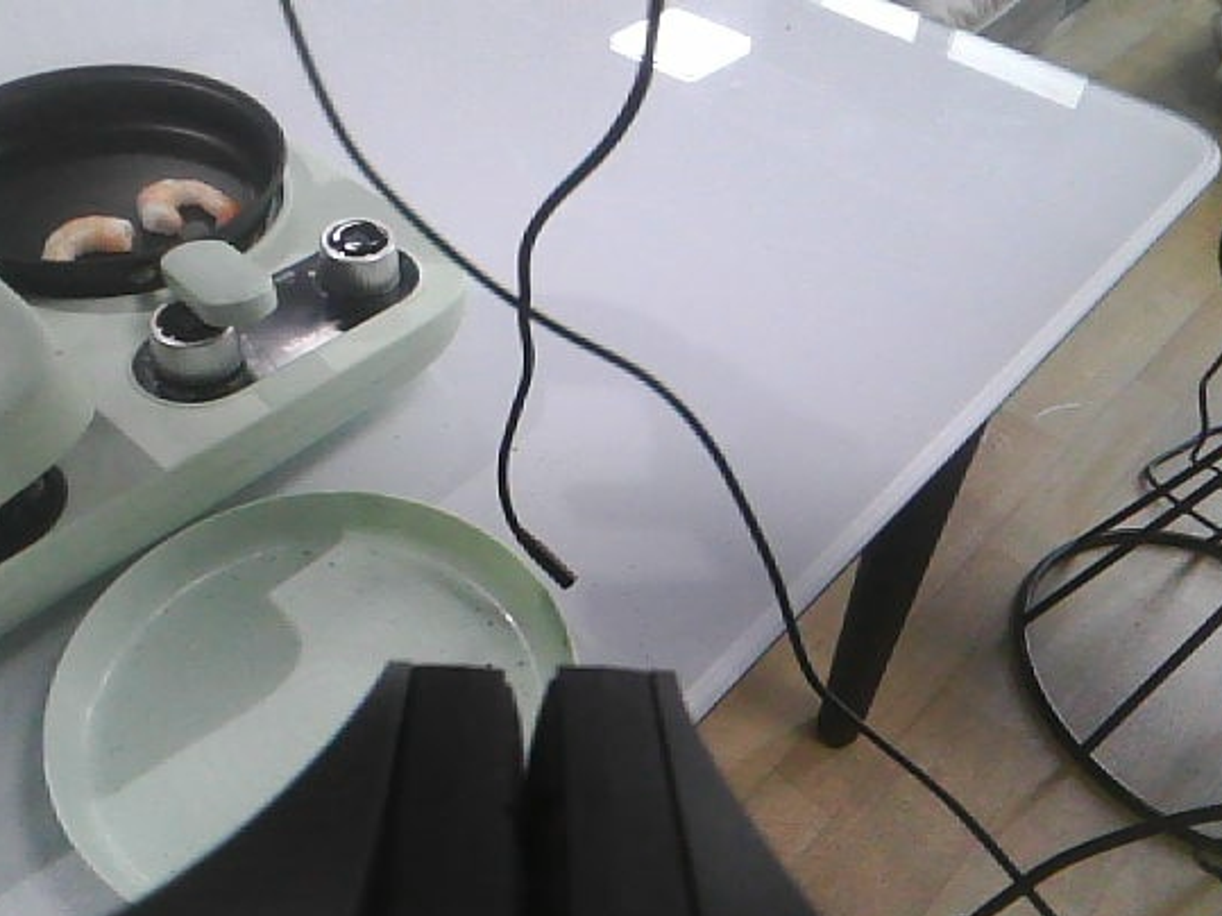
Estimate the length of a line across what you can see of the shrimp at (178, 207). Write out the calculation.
Real size ≈ 4.6 cm
Opposite edges: (137, 207), (239, 207)
Apparent size = 239 − 137 = 102 px
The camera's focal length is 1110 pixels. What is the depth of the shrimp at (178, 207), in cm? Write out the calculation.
Depth = focal length × real size ÷ apparent size = 1110 × 4.6 ÷ 102 = 50.1 cm
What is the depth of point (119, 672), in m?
0.41
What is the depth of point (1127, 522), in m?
1.56
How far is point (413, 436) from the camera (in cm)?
51.1
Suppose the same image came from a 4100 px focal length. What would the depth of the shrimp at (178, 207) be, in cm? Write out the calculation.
Depth = focal length × real size ÷ apparent size = 4100 × 4.6 ÷ 102 = 184.9 cm
